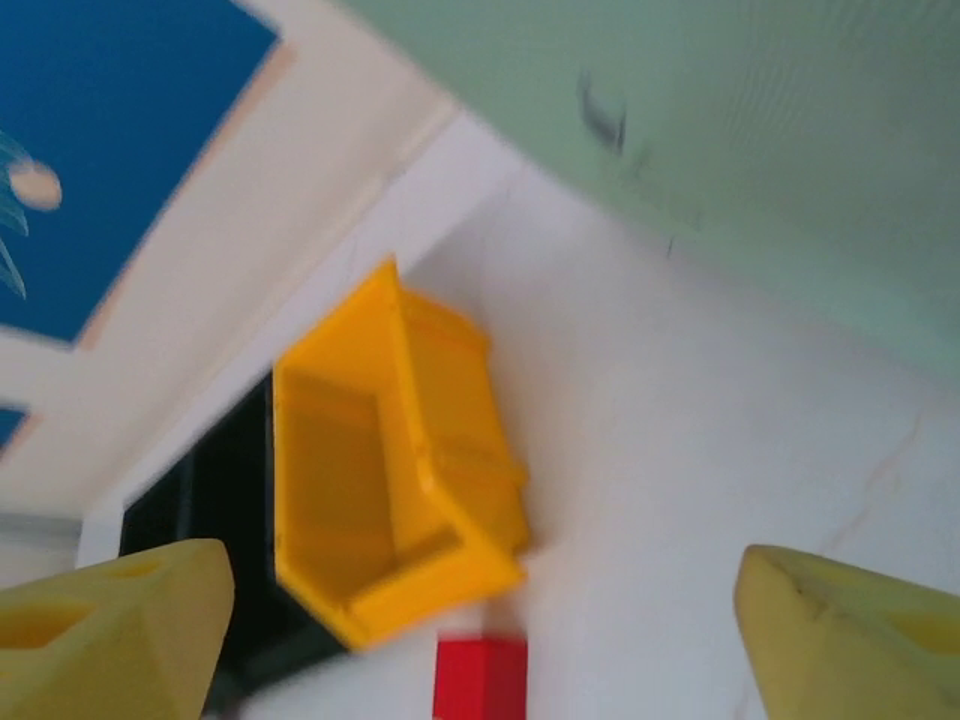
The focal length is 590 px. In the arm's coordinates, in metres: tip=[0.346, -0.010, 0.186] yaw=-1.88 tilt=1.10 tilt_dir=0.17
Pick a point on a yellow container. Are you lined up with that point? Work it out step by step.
Yellow container: at (395, 464)
Where the gripper would land if it went straight down: (811, 607)
Offset right in the image ≈ -0.234 m
Offset up in the image ≈ 0.094 m
Image right, in the arm's axes = (cos(yaw), sin(yaw)) = (cos(-1.88), sin(-1.88)) = (-0.304, -0.953)
Image up, in the arm's axes = (-sin(yaw), cos(yaw)) = (0.953, -0.304)
Move = offset right * image right + offset up * image up = -0.234 * (-0.304, -0.953) + 0.094 * (0.953, -0.304) = (0.161, 0.194) m
Target = tip + move = (0.346, -0.010) + (0.161, 0.194) = (0.507, 0.184) m
Length of the move = sqrt(0.161^2 + 0.194^2) = 0.252 m
Lined up (within 0.02 m)? 0.252 >= 0.02, so no
